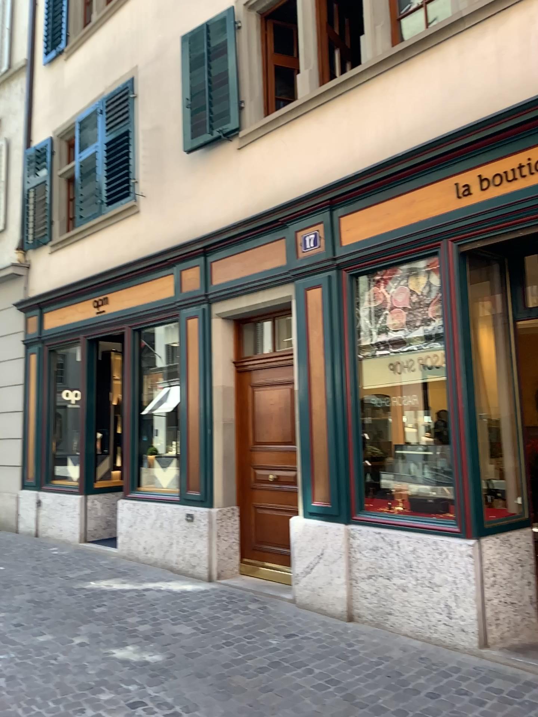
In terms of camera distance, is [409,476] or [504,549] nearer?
[504,549]

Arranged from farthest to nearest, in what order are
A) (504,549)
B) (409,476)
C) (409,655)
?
(409,476) > (504,549) > (409,655)

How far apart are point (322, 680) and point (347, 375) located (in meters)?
2.26

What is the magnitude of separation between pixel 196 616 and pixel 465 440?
2.50 metres

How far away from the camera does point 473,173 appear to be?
4.16 metres

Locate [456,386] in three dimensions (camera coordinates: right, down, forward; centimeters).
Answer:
(131, 21, 421)

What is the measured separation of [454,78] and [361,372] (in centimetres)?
231

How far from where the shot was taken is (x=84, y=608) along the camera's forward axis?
491cm

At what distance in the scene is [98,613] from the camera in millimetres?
4793

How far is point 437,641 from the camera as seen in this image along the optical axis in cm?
410

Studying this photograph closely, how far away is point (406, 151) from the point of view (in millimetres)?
4516

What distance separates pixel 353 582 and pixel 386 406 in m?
1.41

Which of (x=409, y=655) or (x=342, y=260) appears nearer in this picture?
(x=409, y=655)

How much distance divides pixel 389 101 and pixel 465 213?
3.92 feet

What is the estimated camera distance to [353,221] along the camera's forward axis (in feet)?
16.0

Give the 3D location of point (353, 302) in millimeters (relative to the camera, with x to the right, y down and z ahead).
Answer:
(693, -451, 4996)

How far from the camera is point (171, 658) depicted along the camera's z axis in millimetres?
3963

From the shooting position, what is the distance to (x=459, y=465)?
415cm

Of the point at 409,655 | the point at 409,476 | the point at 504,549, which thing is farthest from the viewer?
the point at 409,476

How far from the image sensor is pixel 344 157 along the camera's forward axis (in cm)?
495

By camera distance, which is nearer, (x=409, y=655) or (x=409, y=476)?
(x=409, y=655)

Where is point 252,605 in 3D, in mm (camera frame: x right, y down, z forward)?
(-149, 2073, 4988)

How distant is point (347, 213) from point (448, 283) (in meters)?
1.11
